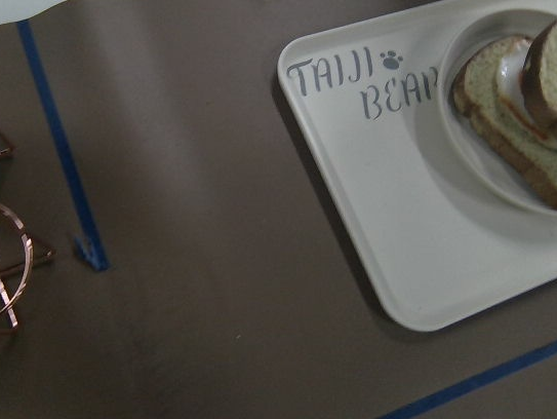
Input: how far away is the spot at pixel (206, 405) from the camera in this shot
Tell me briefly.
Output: In this image, the depth of the spot at pixel (206, 405) is roughly 13.0 in.
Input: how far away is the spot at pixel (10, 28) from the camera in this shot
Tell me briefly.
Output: In this image, the depth of the spot at pixel (10, 28) is roughly 15.1 in.
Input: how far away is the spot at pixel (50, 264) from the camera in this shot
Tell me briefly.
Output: In this image, the depth of the spot at pixel (50, 264) is roughly 13.4 in.
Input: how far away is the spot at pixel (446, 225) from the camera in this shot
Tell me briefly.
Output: In this image, the depth of the spot at pixel (446, 225) is roughly 15.6 in.
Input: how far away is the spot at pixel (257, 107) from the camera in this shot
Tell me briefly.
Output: In this image, the depth of the spot at pixel (257, 107) is roughly 15.8 in.
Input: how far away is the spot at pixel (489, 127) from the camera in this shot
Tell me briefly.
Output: In this image, the depth of the spot at pixel (489, 127) is roughly 15.9 in.
